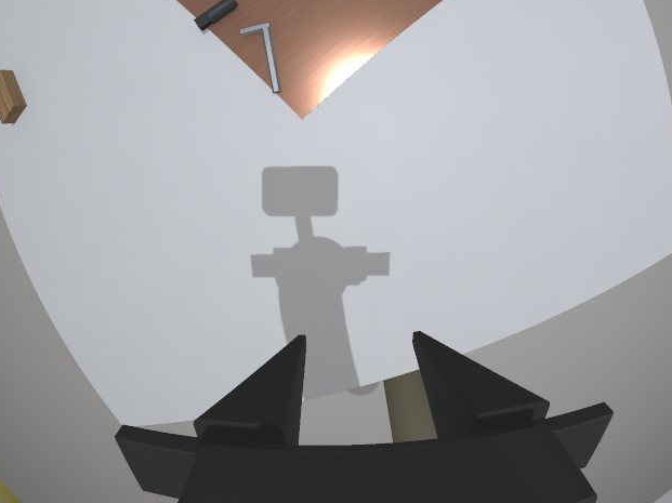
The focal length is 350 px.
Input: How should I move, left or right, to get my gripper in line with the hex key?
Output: left
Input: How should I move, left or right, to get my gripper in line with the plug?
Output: left
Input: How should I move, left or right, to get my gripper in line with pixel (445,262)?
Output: right
